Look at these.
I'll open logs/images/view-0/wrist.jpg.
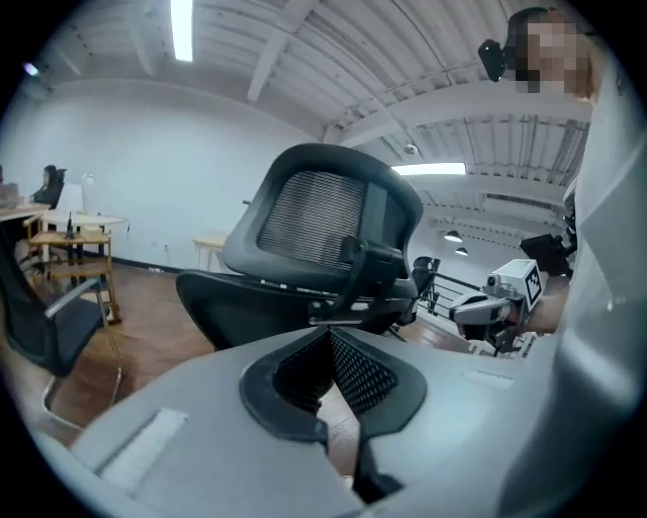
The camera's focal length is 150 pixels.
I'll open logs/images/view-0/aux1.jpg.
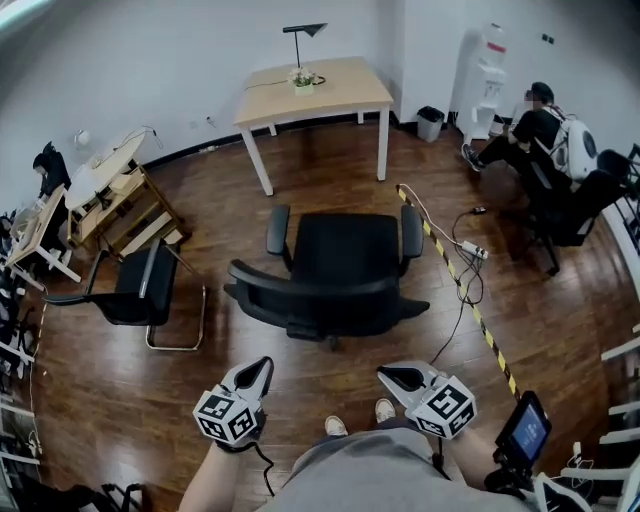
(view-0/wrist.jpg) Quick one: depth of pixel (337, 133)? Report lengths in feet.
7.1 ft

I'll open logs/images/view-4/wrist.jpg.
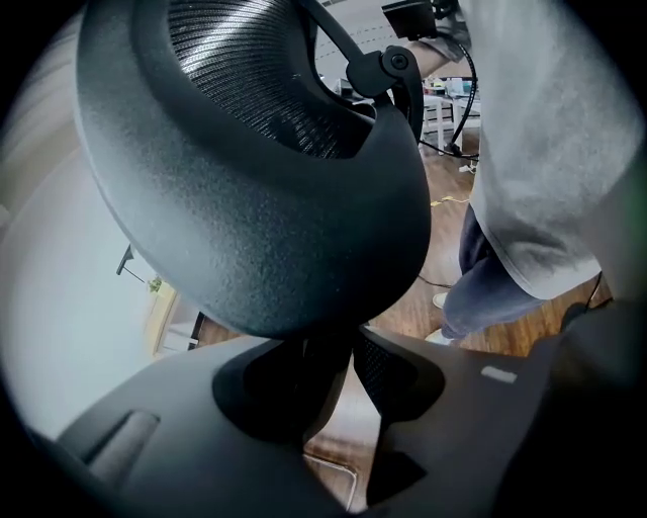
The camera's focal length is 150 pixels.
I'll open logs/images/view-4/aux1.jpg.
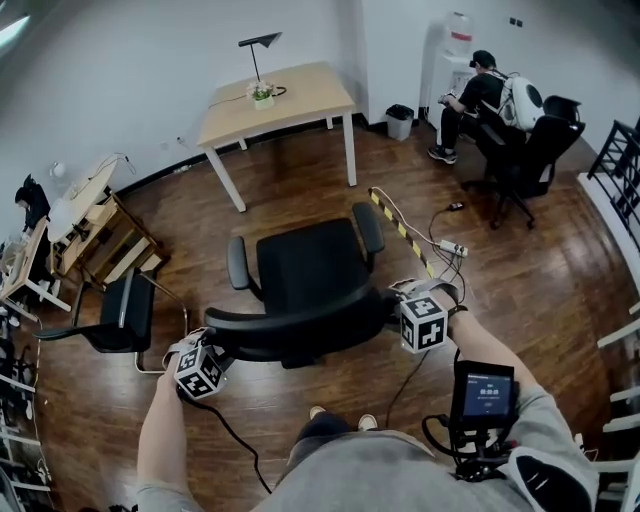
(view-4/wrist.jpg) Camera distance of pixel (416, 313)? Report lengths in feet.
2.7 ft

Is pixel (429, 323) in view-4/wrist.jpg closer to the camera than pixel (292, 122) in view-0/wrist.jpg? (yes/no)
yes

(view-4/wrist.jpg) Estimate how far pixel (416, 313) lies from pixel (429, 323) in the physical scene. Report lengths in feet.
0.3 ft

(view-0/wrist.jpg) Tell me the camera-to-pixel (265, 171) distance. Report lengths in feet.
6.5 ft

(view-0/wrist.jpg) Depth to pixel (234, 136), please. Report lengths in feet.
5.2 ft

